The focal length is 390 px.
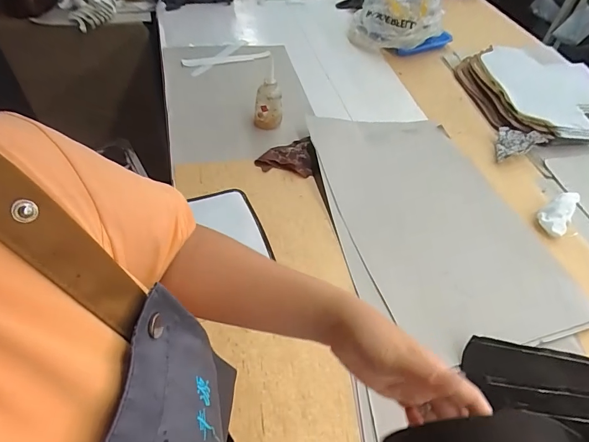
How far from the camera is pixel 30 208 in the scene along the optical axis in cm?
18.2

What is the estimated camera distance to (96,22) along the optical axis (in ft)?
4.291

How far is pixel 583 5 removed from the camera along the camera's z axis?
1.832 m

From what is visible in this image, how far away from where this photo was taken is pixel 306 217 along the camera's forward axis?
0.771 m

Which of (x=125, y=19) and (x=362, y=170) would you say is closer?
(x=362, y=170)

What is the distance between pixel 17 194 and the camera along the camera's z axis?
0.180 metres

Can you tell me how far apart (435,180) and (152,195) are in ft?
2.440

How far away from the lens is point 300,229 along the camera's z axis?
29.69 inches

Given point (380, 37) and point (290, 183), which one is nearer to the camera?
point (290, 183)

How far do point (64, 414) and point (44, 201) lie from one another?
3.87 inches

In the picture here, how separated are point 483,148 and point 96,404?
934mm

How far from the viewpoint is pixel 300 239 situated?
74.8cm

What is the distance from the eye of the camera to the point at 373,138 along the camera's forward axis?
3.035 ft

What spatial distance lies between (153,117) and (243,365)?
111.6cm

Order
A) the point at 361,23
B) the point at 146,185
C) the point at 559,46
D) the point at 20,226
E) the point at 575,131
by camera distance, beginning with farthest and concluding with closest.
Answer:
the point at 559,46 > the point at 361,23 > the point at 575,131 > the point at 146,185 > the point at 20,226

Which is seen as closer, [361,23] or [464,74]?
[464,74]

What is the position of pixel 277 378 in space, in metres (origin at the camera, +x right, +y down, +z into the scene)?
(-0.026, 0.231, 0.574)

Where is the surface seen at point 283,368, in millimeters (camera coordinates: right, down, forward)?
(-16, 220, 585)

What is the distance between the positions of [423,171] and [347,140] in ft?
0.630

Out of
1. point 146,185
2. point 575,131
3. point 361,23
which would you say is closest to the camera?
point 146,185

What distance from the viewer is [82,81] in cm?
139.3

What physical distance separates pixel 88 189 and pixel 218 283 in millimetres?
154

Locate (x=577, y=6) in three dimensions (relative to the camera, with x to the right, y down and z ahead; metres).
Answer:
(1.325, -1.006, 1.836)
